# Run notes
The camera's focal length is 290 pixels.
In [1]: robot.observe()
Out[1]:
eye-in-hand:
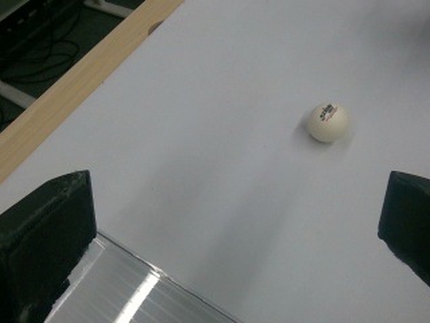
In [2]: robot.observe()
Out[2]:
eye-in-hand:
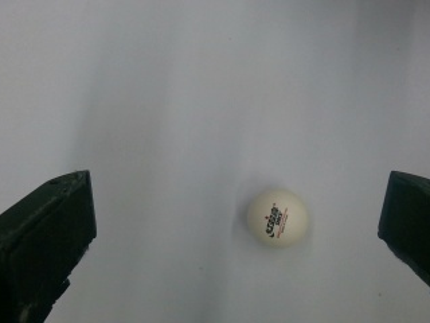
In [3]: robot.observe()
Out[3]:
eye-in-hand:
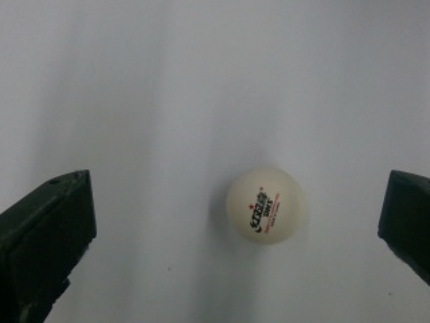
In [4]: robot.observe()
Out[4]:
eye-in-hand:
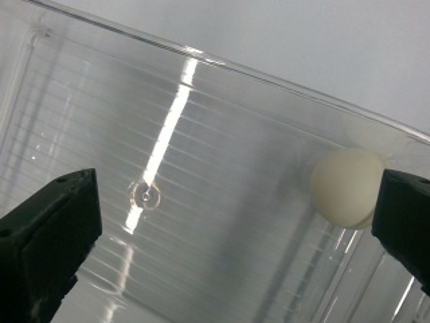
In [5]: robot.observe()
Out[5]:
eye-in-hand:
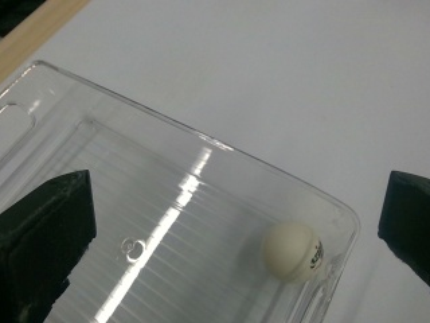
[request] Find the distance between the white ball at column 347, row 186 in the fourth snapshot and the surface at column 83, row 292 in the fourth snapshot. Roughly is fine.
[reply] Looks like 8 inches.
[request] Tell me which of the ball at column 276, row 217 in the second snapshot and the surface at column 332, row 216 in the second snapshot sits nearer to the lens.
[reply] The ball at column 276, row 217 in the second snapshot is closer.
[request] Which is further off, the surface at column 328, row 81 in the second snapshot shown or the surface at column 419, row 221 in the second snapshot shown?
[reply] Farther: the surface at column 328, row 81 in the second snapshot shown
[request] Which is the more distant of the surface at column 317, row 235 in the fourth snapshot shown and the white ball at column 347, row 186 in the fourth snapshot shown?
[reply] The surface at column 317, row 235 in the fourth snapshot shown sits farther back.
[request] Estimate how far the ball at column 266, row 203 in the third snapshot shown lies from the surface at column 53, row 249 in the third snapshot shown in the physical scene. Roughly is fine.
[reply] Somewhere around 4 inches.
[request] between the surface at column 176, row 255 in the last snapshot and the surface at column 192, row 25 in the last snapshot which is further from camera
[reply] The surface at column 192, row 25 in the last snapshot is the more distant one.
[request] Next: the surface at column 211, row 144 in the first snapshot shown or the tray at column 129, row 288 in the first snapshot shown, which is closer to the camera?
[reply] The tray at column 129, row 288 in the first snapshot shown is the nearer one.
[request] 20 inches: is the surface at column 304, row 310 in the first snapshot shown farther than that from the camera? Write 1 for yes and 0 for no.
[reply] 0
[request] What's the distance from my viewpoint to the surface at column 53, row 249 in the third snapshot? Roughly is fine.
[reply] About 3 inches.
